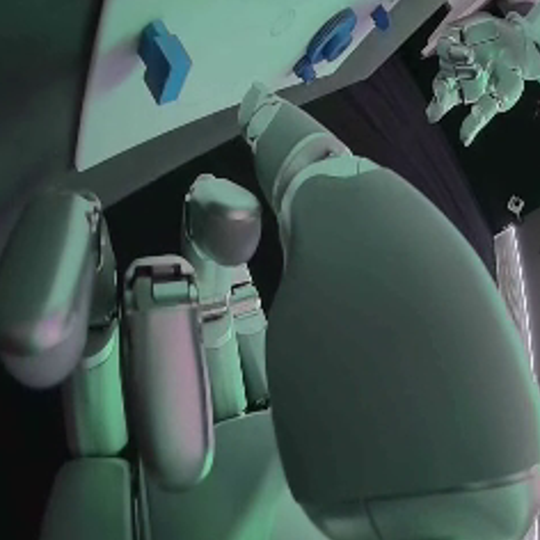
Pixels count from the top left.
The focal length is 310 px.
true length of the blue block ... 2.9 cm.
estimated depth of the blue block ... 11.8 cm.
